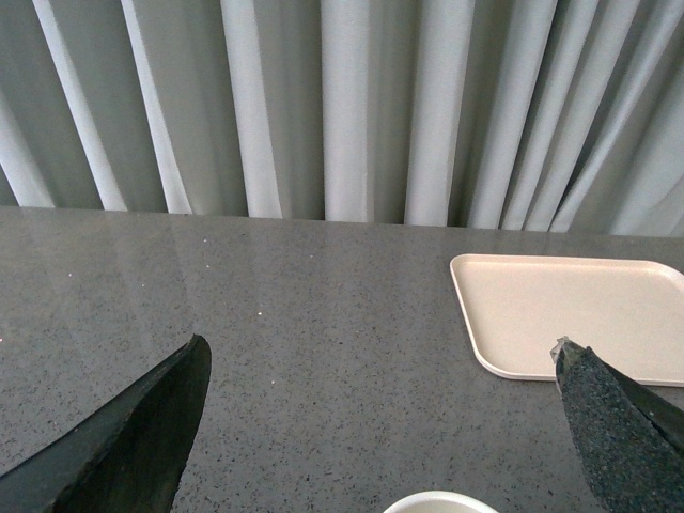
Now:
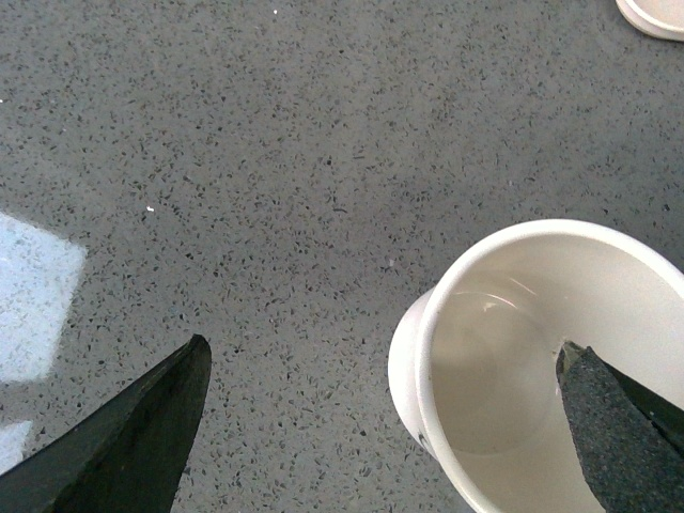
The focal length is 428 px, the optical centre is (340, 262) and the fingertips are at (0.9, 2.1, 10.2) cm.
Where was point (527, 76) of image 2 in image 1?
[434, 409]
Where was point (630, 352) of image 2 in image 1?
out of view
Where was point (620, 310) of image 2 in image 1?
out of view
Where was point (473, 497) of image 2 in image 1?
out of view
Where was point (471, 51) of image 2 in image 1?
[397, 396]
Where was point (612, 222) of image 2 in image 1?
[514, 508]
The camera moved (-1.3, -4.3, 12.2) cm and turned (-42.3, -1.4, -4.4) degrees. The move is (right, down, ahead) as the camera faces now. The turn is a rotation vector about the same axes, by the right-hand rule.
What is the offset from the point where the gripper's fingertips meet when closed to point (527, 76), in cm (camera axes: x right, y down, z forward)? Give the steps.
Match in image 1: (434, 409)
Lens distortion: small
Corrected for the turn = (434, 409) rotated by (42.3, 1.4, 4.4) degrees = (449, 85)
Shift in x = 449 − 527 = -78 px
Pixels from centre = 449 − 340 = 109 px
Depth = (focal length × move right − pixels from centre × move ahead) / shift = (428 × (-1.3) − 109 × 12.2) / (-78) = (-556.4 − 1329.8) / (-78) = -1886.2 / (-78) = 24.2 cm
Right of the camera ≈ 10.7 cm
Down from the camera ≈ -10.6 cm
Offset = (right, down, depth) − fingertips = (10.7, -10.6, 24.2) − (0.9, 2.1, 10.2) = (9.8, -12.7, 14.0) cm
Would the fingertips close on that exact spot? no
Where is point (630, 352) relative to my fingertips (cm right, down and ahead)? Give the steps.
Match in image 1: out of view, so can't triangulate
Depth ≈ 14.6 cm
Right of the camera = (x − centre x) × depth / focal length = (630 − 340) × 14.6 / 428 = 9.9 cm
Down from the camera = (y − centre y) × depth / focal length = (352 − 262) × 14.6 / 428 = 3.1 cm
Offset = (right, down, depth) − fingertips = (9.9, 3.1, 14.6) − (0.9, 2.1, 10.2) = (9.0, 1.0, 4.4) cm
Would the fingertips close on that exact spot? no
